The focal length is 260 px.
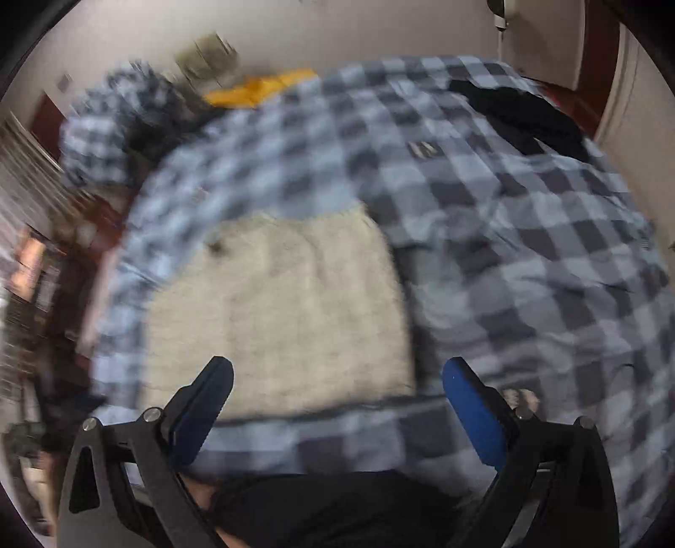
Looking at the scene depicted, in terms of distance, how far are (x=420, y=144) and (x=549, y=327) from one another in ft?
1.315

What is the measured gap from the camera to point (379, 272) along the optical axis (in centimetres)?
34.3

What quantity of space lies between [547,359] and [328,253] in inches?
13.62

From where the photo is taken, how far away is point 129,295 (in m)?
0.447

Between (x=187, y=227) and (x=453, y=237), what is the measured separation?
20.49 inches

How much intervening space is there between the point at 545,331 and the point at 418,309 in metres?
0.189

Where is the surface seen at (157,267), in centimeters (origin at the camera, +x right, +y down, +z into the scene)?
(-39.3, -3.9, 45.7)

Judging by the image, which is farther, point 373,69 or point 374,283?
point 373,69

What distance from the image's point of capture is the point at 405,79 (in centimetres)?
57.5

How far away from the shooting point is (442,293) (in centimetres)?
32.6

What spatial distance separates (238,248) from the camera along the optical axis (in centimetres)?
41.8

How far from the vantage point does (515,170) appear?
0.376 m

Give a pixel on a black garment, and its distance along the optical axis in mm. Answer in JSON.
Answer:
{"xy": [519, 113], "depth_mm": 403}

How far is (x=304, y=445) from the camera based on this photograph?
27.6 cm

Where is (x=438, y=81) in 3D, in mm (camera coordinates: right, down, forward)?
(295, -607, 544)

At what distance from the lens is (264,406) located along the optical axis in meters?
0.303

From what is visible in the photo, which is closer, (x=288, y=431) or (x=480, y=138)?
(x=288, y=431)

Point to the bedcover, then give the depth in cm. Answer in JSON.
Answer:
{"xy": [527, 261], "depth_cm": 31.3}
